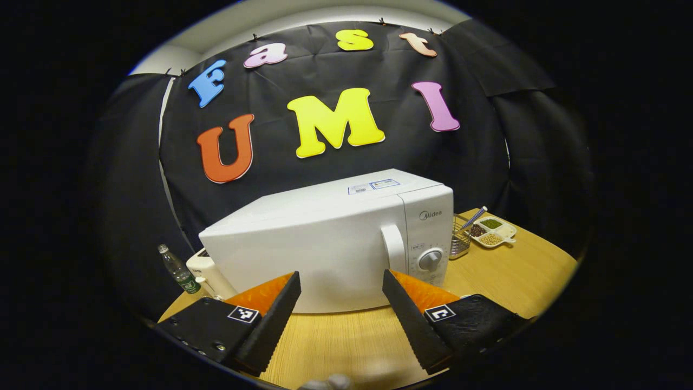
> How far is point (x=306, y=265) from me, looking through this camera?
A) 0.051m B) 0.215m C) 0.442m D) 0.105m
B) 0.215m
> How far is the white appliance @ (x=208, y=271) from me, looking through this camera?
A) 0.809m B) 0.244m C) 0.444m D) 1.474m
B) 0.244m
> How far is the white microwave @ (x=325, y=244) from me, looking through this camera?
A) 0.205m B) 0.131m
A) 0.205m
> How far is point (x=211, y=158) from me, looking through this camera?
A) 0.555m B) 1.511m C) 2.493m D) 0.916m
A) 0.555m
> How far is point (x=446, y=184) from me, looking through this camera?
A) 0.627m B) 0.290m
A) 0.627m
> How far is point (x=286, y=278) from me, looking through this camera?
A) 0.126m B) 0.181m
A) 0.126m
